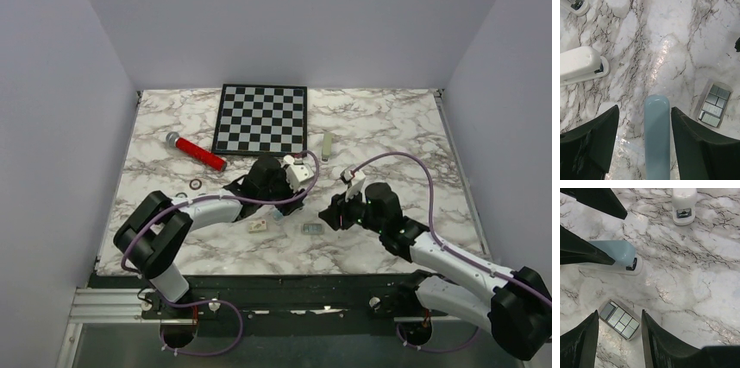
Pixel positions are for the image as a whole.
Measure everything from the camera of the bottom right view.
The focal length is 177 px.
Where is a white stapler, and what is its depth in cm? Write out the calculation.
Position in the image: (682, 201)
Opposite edges: (672, 206), (694, 206)
Apparent size = 694 - 672 = 22 px
True size ~ 2.7 cm
Depth = focal length * true size / apparent size = 177 * 2.7 / 22 = 21.7 cm
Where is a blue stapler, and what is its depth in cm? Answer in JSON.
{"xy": [612, 253], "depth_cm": 20.9}
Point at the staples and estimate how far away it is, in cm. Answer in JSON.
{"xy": [619, 318], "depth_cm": 23.7}
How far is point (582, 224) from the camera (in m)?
0.29
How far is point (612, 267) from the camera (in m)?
0.26
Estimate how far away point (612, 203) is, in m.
0.18
